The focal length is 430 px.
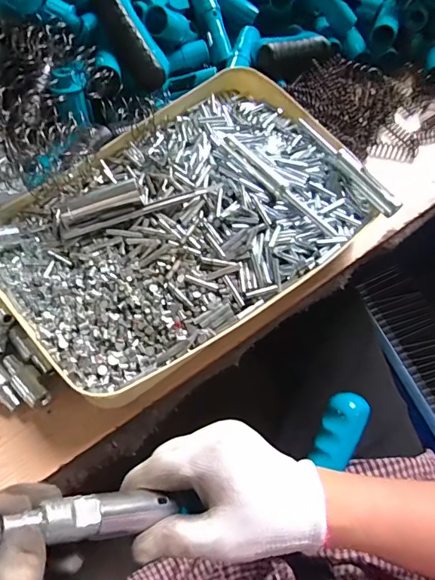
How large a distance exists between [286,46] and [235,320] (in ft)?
1.191

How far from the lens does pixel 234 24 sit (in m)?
0.557

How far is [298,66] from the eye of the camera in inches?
21.46

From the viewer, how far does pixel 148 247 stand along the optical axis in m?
0.348

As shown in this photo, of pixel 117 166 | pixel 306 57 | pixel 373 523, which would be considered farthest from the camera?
pixel 306 57

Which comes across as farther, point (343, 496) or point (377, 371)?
point (377, 371)

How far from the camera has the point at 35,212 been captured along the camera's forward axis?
394mm

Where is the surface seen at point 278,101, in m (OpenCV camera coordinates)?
(0.065, -0.201, 0.453)

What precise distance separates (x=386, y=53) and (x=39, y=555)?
2.213 feet

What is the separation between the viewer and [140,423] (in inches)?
13.81

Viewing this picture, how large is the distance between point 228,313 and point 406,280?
21.98 inches

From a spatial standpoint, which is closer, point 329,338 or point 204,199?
point 204,199

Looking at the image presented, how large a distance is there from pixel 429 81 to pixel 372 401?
1.384ft

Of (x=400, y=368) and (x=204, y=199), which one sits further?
(x=400, y=368)

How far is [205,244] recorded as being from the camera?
35.8cm

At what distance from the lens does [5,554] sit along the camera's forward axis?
213 mm

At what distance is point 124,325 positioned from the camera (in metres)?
0.331

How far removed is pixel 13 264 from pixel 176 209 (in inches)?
6.10

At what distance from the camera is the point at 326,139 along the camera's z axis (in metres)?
0.422

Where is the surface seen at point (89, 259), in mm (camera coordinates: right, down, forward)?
(-106, -25, 348)

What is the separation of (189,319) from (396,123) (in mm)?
384

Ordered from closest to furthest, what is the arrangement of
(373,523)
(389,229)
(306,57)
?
(373,523)
(389,229)
(306,57)

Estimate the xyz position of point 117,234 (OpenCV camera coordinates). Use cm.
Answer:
(-8.4, -4.6, 35.5)
